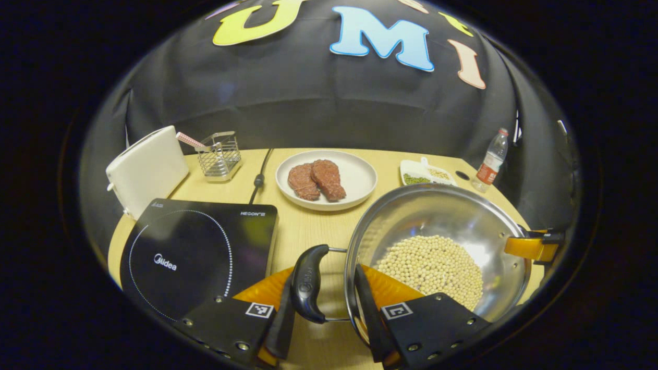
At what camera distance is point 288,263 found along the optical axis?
20.4cm

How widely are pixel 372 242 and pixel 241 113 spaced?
1.785 feet

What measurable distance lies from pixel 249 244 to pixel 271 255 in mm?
29

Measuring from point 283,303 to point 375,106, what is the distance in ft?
1.86

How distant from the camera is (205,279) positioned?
0.383 feet

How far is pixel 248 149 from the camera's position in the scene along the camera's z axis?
52.8 cm

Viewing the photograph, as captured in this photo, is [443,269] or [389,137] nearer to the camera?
[443,269]

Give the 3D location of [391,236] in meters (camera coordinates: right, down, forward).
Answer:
(0.085, 0.080, 0.205)

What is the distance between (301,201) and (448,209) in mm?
248

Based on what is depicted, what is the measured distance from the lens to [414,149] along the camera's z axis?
1.839 ft

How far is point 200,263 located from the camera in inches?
5.14

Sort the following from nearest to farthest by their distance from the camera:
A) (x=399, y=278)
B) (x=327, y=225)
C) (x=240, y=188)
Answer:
(x=399, y=278) → (x=327, y=225) → (x=240, y=188)

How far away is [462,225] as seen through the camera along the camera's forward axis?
20.5 centimetres

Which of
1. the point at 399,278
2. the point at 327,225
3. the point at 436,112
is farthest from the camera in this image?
the point at 436,112

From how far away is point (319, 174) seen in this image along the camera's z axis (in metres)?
0.34

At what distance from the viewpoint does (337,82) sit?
0.41m

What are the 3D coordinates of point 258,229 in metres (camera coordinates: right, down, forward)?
(-0.088, 0.062, 0.190)

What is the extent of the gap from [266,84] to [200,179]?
1.211 feet

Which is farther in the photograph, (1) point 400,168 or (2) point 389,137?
(2) point 389,137

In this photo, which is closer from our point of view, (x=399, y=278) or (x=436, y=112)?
(x=399, y=278)

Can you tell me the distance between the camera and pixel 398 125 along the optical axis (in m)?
0.51

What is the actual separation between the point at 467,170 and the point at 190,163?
1039 millimetres

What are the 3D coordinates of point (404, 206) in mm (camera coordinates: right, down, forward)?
(100, 32, 203)
